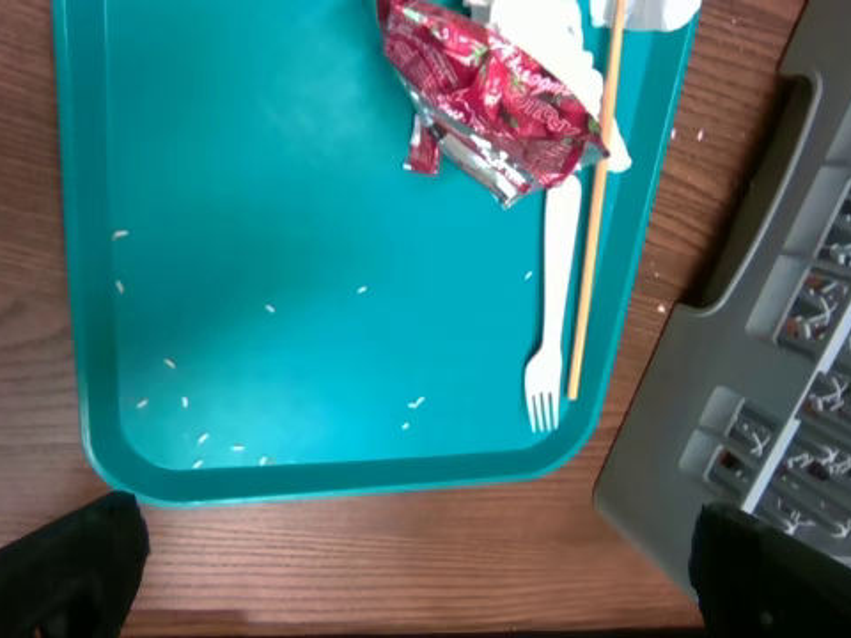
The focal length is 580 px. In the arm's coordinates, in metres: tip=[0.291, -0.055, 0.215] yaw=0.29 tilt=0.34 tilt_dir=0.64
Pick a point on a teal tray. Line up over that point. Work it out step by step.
Teal tray: pixel (234, 105)
Where the gripper would land: (282, 248)
Gap right in the picture ≈ -0.016 m
Gap up in the picture ≈ 0.068 m
Picture right, in the arm's axes = (cos(yaw), sin(yaw)) = (cos(0.29), sin(0.29)) = (0.958, 0.286)
Picture up, in the arm's axes = (-sin(yaw), cos(yaw)) = (-0.286, 0.958)
Move = gap right × picture right + gap up × picture up = -0.016 × (0.958, 0.286) + 0.068 × (-0.286, 0.958) = (-0.035, 0.061) m
New position = tip + move = (0.291, -0.055) + (-0.035, 0.061) = (0.256, 0.006) m
Length of the move = √((-0.035)² + 0.061²) = 0.070 m
Lined up before the move (within 0.02 m)? 0.070 ≥ 0.02, so no
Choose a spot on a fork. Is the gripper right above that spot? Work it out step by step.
Fork: pixel (557, 215)
Where the gripper would land: (282, 248)
Gap right in the picture ≈ 0.153 m
Gap up in the picture ≈ 0.011 m
Picture right, in the arm's axes = (cos(yaw), sin(yaw)) = (cos(0.29), sin(0.29)) = (0.958, 0.286)
Picture up, in the arm's axes = (-sin(yaw), cos(yaw)) = (-0.286, 0.958)
Move = gap right × picture right + gap up × picture up = 0.153 × (0.958, 0.286) + 0.011 × (-0.286, 0.958) = (0.143, 0.054) m
New position = tip + move = (0.291, -0.055) + (0.143, 0.054) = (0.434, -0.001) m
Length of the move = √(0.143² + 0.054²) = 0.153 m
Lined up (within 0.02 m)? 0.153 ≥ 0.02, so no
